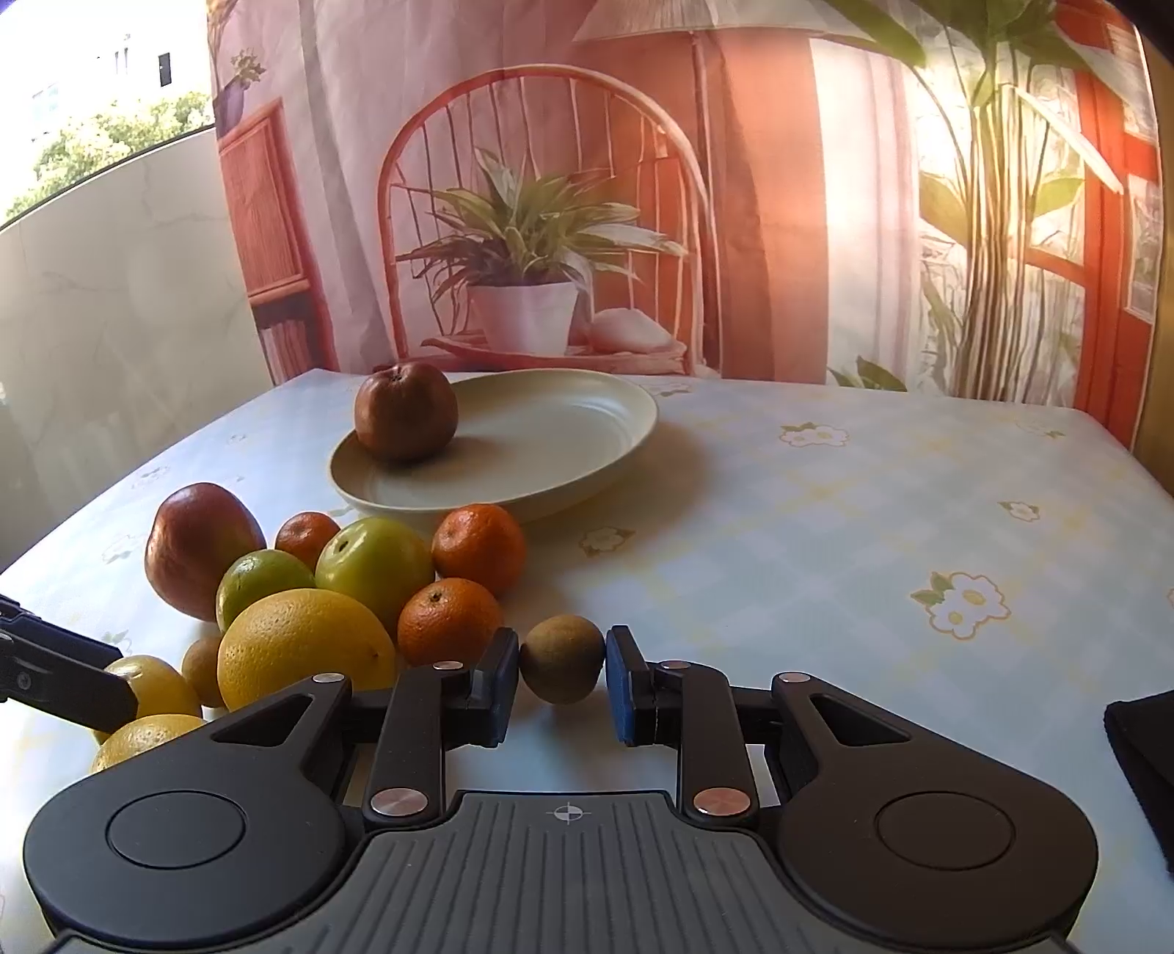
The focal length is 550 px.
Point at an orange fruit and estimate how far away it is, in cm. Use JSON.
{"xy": [454, 617], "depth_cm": 17.3}
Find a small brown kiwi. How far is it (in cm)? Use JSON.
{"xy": [560, 660], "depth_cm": 13.4}
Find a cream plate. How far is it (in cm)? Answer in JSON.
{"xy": [544, 439], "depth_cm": 33.8}
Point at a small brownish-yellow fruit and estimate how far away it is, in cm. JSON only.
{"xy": [197, 667], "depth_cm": 17.1}
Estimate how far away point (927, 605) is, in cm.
17.9
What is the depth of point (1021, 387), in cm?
38.6
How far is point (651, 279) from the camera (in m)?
0.504
